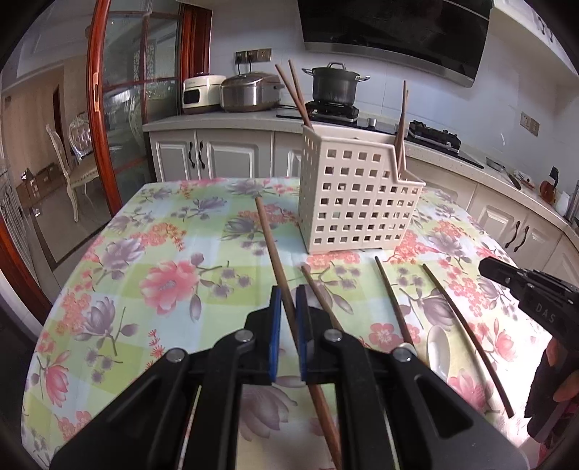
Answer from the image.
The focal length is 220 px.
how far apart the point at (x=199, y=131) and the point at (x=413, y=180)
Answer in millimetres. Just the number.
889

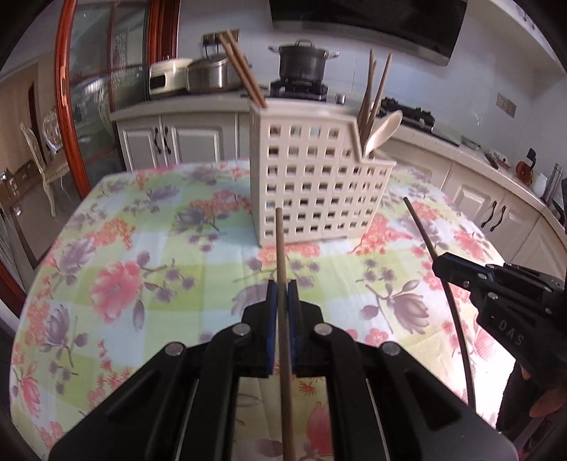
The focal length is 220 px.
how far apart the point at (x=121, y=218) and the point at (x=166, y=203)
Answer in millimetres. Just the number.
80

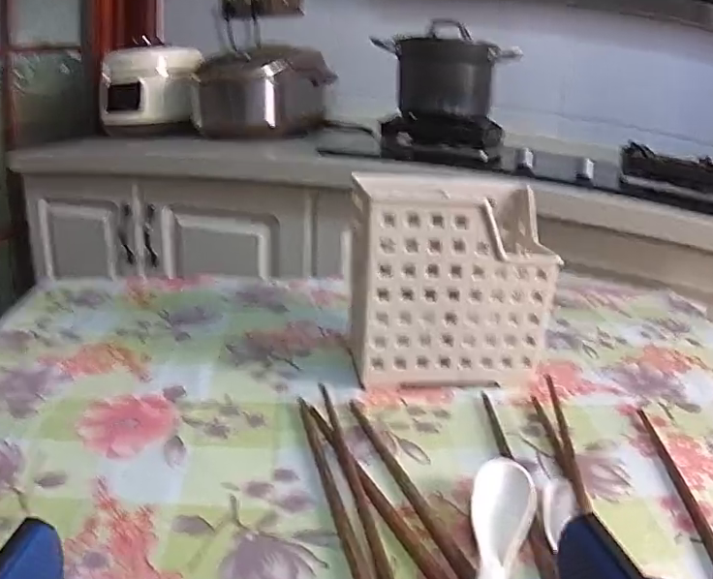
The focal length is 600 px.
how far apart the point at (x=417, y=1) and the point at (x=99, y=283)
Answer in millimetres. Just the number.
1111

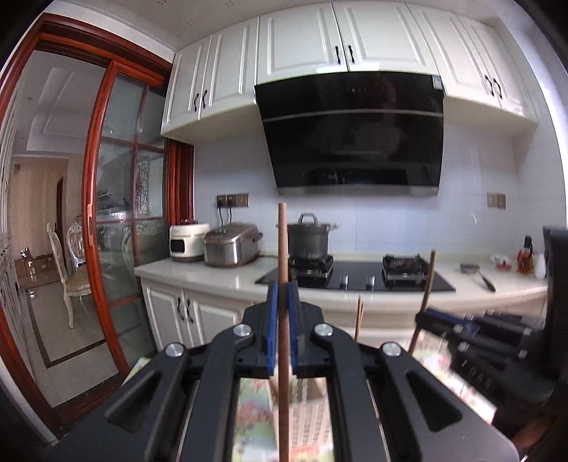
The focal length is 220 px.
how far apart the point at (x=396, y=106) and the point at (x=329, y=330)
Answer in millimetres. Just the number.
1053

